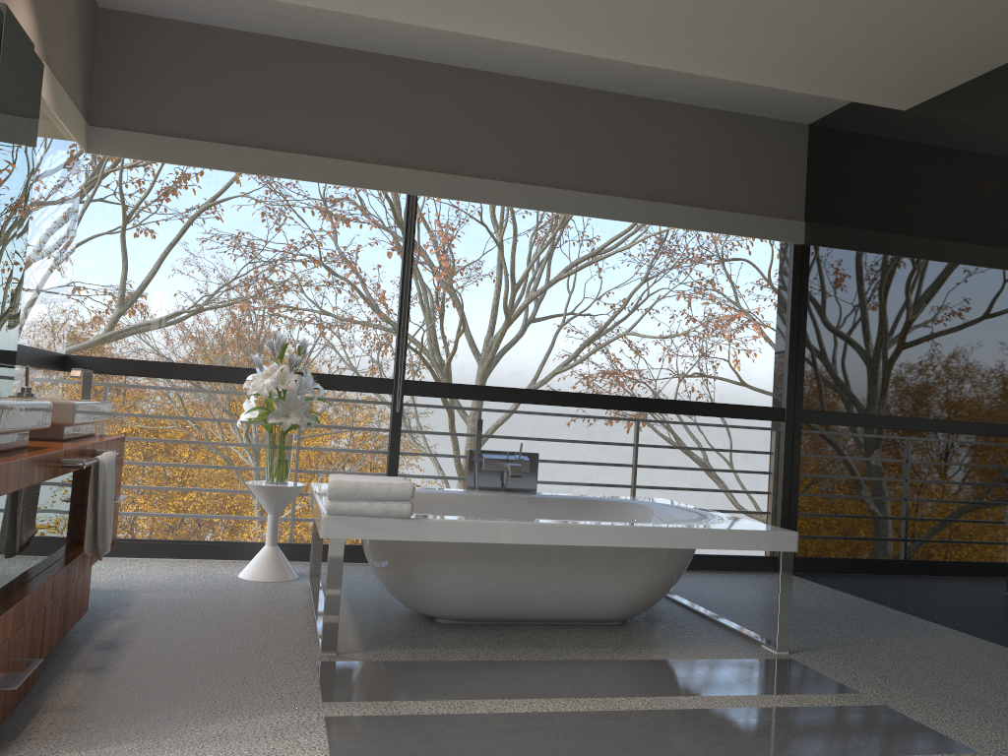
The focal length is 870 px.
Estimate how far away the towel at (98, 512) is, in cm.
306.2
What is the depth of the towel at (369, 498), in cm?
333.2
